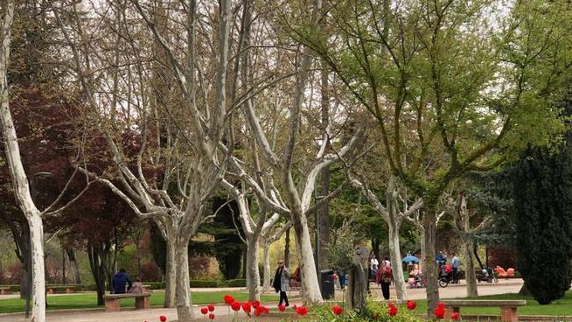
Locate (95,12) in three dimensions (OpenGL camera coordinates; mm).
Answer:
(-5308, 4137, -24273)

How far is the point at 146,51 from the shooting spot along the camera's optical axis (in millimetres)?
25703

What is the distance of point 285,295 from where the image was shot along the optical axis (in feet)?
91.8

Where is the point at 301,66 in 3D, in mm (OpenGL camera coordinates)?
(399, 2462, -22920)

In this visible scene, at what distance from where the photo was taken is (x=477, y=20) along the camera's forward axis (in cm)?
1992

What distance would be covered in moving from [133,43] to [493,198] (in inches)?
574

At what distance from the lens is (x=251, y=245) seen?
31.4m

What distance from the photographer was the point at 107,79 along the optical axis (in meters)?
27.8

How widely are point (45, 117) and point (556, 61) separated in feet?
53.4

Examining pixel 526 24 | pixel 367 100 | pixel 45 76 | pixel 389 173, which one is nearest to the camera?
pixel 526 24

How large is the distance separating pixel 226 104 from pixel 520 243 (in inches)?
408

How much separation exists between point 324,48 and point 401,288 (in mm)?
14007

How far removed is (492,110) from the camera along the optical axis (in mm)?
23212

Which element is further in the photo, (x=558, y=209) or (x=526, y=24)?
(x=558, y=209)

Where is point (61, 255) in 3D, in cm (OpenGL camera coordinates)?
(-1994, -836, -7695)

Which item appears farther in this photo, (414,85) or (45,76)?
(45,76)

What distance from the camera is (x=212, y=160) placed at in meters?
19.7

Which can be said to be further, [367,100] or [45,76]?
[45,76]

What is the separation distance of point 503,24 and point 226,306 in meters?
16.2

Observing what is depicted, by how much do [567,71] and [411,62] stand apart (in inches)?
128

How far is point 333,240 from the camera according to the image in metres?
46.1

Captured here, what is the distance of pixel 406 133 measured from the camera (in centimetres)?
2920

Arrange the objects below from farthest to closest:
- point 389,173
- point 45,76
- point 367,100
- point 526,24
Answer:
point 389,173, point 45,76, point 367,100, point 526,24
